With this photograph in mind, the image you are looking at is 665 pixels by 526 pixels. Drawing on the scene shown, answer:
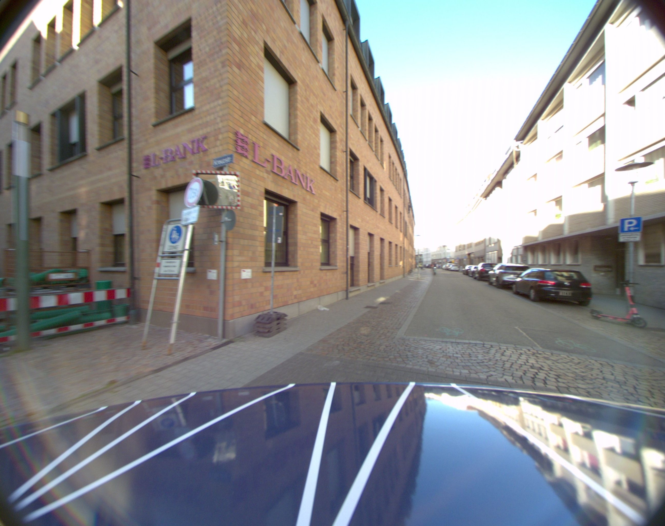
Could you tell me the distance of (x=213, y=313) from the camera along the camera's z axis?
198 inches

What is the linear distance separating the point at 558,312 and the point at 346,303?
7512 millimetres

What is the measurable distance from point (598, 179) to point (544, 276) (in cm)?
631

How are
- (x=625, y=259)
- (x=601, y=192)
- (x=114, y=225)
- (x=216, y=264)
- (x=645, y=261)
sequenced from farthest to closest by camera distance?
(x=601, y=192)
(x=625, y=259)
(x=645, y=261)
(x=114, y=225)
(x=216, y=264)

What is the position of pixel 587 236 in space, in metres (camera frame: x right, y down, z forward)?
(13.29, -1.51, 12.22)

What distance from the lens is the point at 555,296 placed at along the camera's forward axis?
9.14 metres

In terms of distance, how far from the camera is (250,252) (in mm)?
5482

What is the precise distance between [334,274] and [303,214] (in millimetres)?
3118

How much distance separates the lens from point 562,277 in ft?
30.3

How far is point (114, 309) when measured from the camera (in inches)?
267

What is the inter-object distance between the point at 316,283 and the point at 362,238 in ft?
18.3

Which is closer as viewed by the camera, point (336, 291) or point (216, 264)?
point (216, 264)

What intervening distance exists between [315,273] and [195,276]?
3.92 m

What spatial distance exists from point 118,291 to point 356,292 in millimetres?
9205

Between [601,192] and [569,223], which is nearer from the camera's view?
[601,192]

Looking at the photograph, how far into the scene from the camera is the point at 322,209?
341 inches

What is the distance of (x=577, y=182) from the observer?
487 inches

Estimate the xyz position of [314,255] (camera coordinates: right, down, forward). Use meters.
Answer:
(-0.67, -0.34, 8.19)

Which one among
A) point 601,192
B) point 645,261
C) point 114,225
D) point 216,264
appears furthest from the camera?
point 601,192

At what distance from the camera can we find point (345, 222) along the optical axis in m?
10.8

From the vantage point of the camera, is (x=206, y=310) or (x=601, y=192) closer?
(x=206, y=310)

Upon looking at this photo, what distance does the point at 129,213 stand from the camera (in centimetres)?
621

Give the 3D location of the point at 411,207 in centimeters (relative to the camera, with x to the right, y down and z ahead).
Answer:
(1492, -1110, 4471)
